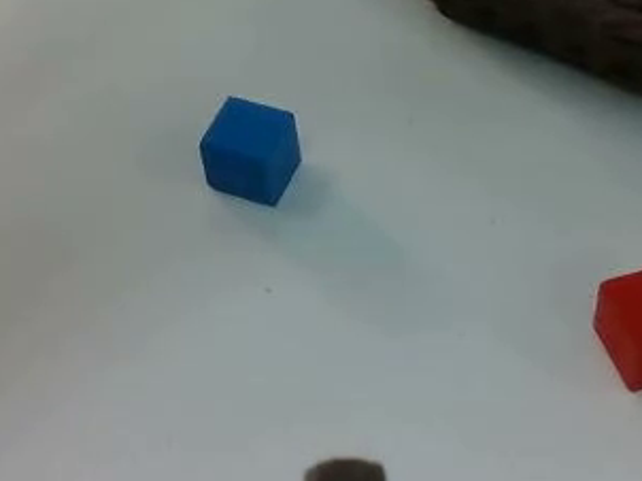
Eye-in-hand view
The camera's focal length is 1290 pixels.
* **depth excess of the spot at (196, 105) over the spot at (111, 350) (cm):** 7.6
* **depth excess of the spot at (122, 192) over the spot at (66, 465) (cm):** 7.7
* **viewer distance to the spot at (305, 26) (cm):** 58.1
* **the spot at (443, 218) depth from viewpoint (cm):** 50.8
